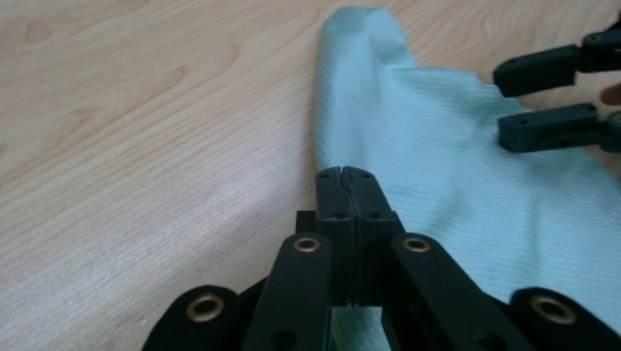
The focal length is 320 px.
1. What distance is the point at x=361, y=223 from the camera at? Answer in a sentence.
The point at x=361, y=223 lies at roughly 0.082 m from the camera.
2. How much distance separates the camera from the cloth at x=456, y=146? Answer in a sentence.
The cloth at x=456, y=146 appears at a camera distance of 0.174 m.
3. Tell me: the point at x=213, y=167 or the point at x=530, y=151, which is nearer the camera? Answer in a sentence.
Checking the point at x=213, y=167 against the point at x=530, y=151, the one with less depth is the point at x=213, y=167.
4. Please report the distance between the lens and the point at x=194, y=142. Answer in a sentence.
The camera is separated from the point at x=194, y=142 by 0.147 m.
